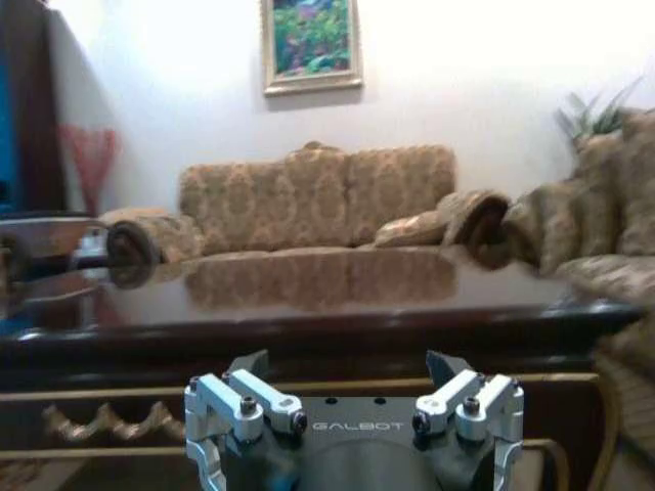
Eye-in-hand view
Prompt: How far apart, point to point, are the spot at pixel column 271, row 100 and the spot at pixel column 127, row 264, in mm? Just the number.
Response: 1455

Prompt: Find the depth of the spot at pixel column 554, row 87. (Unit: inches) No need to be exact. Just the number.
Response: 101

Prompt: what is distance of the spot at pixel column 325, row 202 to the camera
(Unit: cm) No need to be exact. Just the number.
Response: 241

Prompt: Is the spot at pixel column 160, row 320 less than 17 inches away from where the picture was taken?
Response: Nope

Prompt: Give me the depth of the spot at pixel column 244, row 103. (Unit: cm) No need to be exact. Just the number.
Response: 275

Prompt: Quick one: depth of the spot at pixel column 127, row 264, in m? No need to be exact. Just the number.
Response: 1.91

